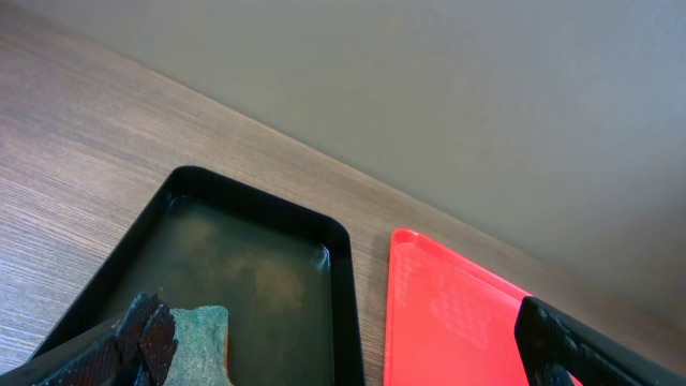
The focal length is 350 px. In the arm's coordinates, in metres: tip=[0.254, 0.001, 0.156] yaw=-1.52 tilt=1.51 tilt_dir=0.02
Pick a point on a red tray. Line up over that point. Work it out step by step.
Red tray: pixel (453, 303)
Spot straight below the gripper: below the picture
Offset right in the picture ≈ 0.242 m
Offset up in the picture ≈ 0.240 m
Picture right, in the arm's axes = (cos(yaw), sin(yaw)) = (cos(-1.52), sin(-1.52)) = (0.051, -0.999)
Picture up, in the arm's axes = (-sin(yaw), cos(yaw)) = (0.999, 0.051)
Move = offset right × picture right + offset up × picture up = 0.242 × (0.051, -0.999) + 0.240 × (0.999, 0.051) = (0.252, -0.230) m
Target = tip + move = (0.254, 0.001) + (0.252, -0.230) = (0.506, -0.229) m
Distance to move = √(0.252² + (-0.230)²) = 0.341 m
Lined up to begin with (within 0.02 m)? 0.341 ≥ 0.02, so no
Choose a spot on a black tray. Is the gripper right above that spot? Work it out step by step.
Black tray: pixel (222, 246)
Spot straight below the gripper: below the picture
Offset right in the picture ≈ -0.040 m
Offset up in the picture ≈ 0.190 m
Picture right, in the arm's axes = (cos(yaw), sin(yaw)) = (cos(-1.52), sin(-1.52)) = (0.051, -0.999)
Picture up, in the arm's axes = (-sin(yaw), cos(yaw)) = (0.999, 0.051)
Move = offset right × picture right + offset up × picture up = -0.040 × (0.051, -0.999) + 0.190 × (0.999, 0.051) = (0.188, 0.050) m
Target = tip + move = (0.254, 0.001) + (0.188, 0.050) = (0.442, 0.051) m
Distance to move = √(0.188² + 0.050²) = 0.195 m
Lined up (within 0.02 m)? 0.195 ≥ 0.02, so no
